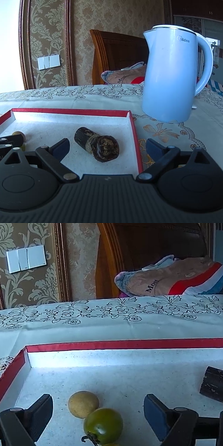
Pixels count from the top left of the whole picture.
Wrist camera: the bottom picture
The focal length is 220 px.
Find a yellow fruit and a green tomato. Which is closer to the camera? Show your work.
Yellow fruit: at (83, 404), depth ≈ 20.8 cm
Green tomato: at (103, 425), depth ≈ 17.8 cm
Compare the depths: 17.8 < 20.8
Answer: green tomato
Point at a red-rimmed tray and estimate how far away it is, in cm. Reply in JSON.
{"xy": [162, 343], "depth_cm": 28.5}
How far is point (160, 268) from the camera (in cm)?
122.5
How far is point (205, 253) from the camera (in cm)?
222.6
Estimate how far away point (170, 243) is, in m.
1.548
